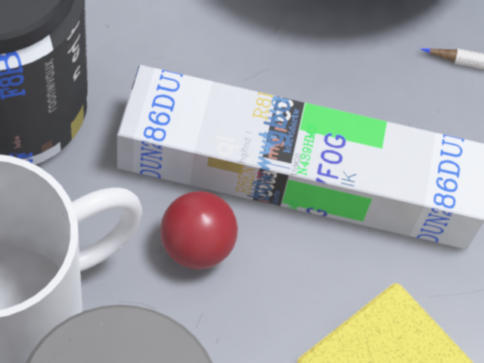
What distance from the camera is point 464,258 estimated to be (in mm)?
642

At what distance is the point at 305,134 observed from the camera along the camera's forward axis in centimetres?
62.6

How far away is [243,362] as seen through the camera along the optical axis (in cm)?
60.2

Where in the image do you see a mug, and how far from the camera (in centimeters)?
(44, 250), 60.9 centimeters

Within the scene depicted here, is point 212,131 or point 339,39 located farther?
point 339,39

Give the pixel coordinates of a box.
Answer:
[303,156]

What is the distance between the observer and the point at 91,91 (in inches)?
26.36

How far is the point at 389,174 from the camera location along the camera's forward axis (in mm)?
620

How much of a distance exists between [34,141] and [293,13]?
0.600ft

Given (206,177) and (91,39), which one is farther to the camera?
(91,39)

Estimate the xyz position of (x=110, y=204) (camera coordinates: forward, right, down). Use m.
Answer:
(0.550, -0.060, 0.011)

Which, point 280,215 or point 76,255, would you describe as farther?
point 280,215

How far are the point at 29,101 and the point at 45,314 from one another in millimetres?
115

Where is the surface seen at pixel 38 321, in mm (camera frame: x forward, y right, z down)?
(526, -89, 62)

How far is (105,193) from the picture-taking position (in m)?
0.55

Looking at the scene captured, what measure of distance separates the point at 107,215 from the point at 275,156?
0.311 ft

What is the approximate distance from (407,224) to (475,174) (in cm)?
4.4

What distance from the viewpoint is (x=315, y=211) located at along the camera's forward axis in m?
0.64

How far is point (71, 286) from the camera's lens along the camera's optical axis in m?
0.54
